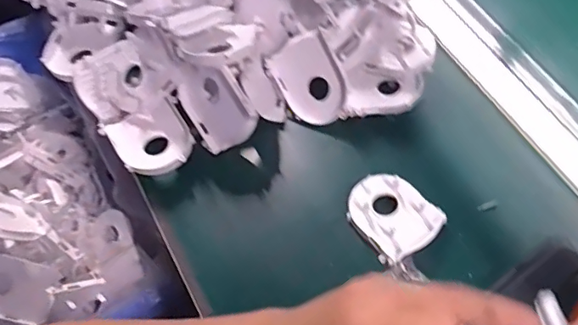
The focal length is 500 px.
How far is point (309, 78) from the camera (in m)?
0.476
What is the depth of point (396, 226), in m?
0.438
